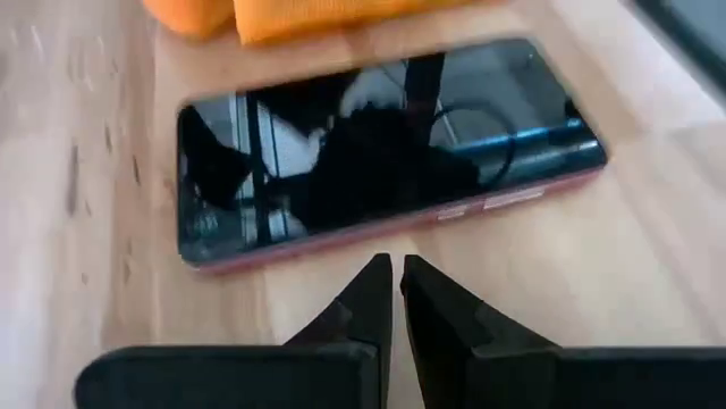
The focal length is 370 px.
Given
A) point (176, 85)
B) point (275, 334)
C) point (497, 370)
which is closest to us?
point (497, 370)

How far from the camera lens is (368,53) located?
0.534 feet

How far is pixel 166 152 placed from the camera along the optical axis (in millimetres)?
141

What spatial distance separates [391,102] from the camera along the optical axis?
14.1cm

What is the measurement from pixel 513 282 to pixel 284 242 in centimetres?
7.3

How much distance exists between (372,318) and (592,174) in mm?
103

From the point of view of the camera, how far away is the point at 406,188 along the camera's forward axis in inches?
4.88

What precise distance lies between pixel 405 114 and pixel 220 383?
120 millimetres

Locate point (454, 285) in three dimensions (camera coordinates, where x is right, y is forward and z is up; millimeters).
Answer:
(20, 82, -17)

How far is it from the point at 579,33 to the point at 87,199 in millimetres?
211

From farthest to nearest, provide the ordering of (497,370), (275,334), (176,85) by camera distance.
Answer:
(176,85) > (275,334) > (497,370)

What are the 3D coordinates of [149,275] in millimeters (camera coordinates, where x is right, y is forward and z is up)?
(-70, 118, -22)

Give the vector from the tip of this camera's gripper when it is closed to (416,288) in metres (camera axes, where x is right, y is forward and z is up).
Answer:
(0.002, -0.025, 0.001)

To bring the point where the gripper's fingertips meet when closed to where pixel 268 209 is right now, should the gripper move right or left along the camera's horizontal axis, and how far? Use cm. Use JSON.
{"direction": "left", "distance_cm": 4.3}

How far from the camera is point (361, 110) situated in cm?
14.0

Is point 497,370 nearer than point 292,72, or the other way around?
point 497,370

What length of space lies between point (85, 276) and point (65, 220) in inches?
0.94

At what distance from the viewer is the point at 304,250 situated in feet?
0.391

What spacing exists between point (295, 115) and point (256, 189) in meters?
0.034

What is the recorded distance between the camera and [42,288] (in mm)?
115

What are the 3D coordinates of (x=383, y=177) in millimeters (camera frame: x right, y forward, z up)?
(6, 126, 11)

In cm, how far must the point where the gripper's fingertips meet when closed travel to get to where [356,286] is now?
3.1

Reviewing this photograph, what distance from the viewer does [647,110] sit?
14.1 centimetres

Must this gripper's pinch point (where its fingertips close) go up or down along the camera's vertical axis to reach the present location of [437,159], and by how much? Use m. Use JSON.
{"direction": "up", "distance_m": 0.036}

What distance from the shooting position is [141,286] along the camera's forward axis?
11.7cm

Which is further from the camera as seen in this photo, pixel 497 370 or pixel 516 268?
pixel 516 268

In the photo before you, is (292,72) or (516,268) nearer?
(516,268)
